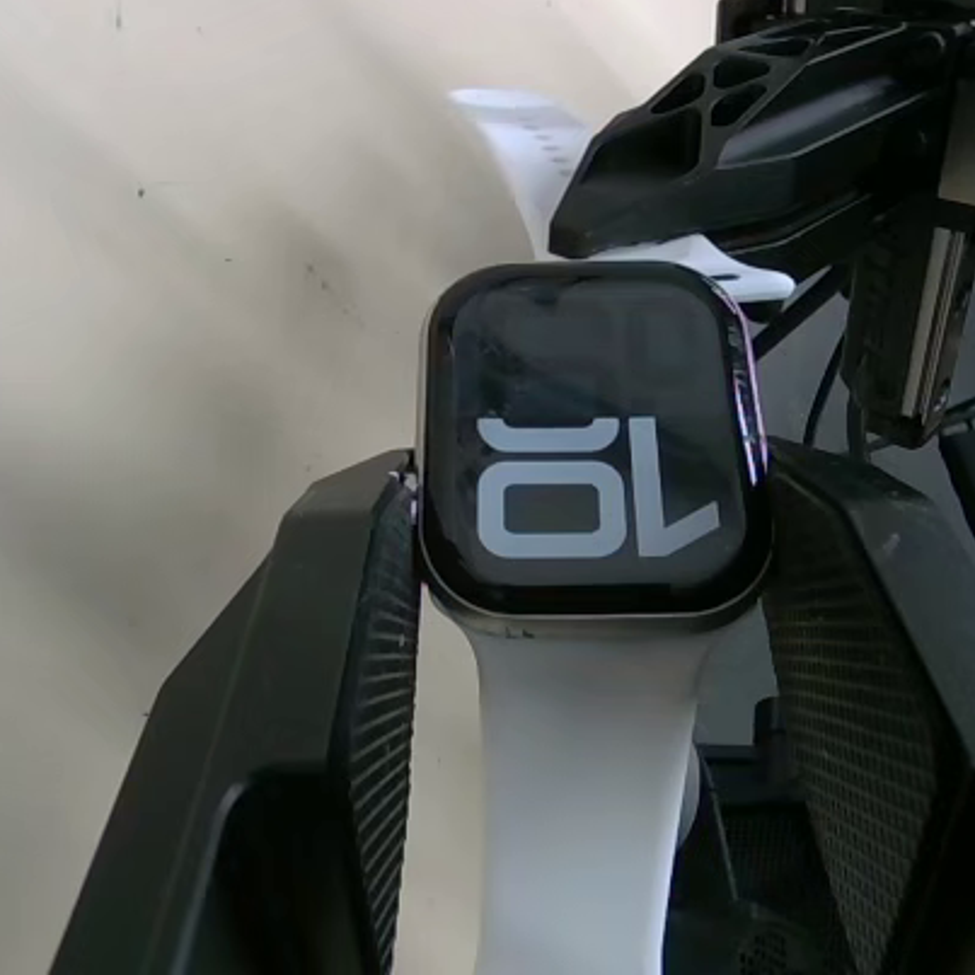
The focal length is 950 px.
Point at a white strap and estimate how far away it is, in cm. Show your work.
Pixel: (589, 719)
Opposite edges: (485, 803), (681, 803)
Apparent size = 681 - 485 = 196 px
Actual size ≈ 2.0 cm
Distance from the camera = focal length * actual size / apparent size = 950 * 2.0 / 196 = 9.7 cm
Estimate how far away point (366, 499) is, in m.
0.086
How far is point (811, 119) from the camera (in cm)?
12.3
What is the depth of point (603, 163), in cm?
11.9
